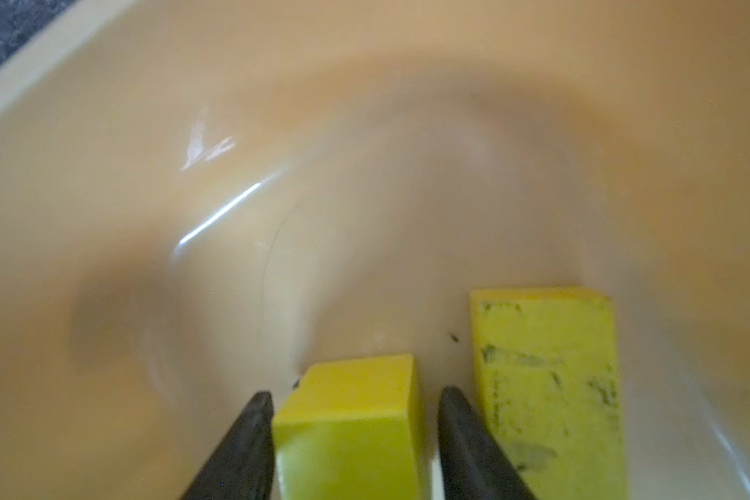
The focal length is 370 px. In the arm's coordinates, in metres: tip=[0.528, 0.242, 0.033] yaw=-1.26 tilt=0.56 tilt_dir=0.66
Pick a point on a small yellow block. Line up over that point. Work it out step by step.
Small yellow block: pixel (348, 442)
Spot straight below the gripper: (356, 409)
Gap right in the picture ≈ 0.002 m
Gap up in the picture ≈ 0.003 m
Picture right, in the arm's axes = (cos(yaw), sin(yaw)) = (cos(-1.26), sin(-1.26)) = (0.306, -0.952)
Picture up, in the arm's axes = (-sin(yaw), cos(yaw)) = (0.952, 0.306)
Move = gap right × picture right + gap up × picture up = 0.002 × (0.306, -0.952) + 0.003 × (0.952, 0.306) = (0.003, -0.001) m
Goal = tip + move = (0.528, 0.242) + (0.003, -0.001) = (0.531, 0.241) m
Length of the move = √(0.003² + (-0.001)²) = 0.003 m
Lined up before the move (within 0.02 m)? 0.003 < 0.02, so yes
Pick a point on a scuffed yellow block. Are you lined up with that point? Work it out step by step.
Scuffed yellow block: pixel (548, 385)
Spot straight below the gripper: (356, 409)
Gap right in the picture ≈ 0.044 m
Gap up in the picture ≈ 0.011 m
Picture right, in the arm's axes = (cos(yaw), sin(yaw)) = (cos(-1.26), sin(-1.26)) = (0.306, -0.952)
Picture up, in the arm's axes = (-sin(yaw), cos(yaw)) = (0.952, 0.306)
Move = gap right × picture right + gap up × picture up = 0.044 × (0.306, -0.952) + 0.011 × (0.952, 0.306) = (0.024, -0.039) m
Goal = tip + move = (0.528, 0.242) + (0.024, -0.039) = (0.552, 0.203) m
Length of the move = √(0.024² + (-0.039)²) = 0.046 m
Lined up (within 0.02 m)? 0.046 ≥ 0.02, so no
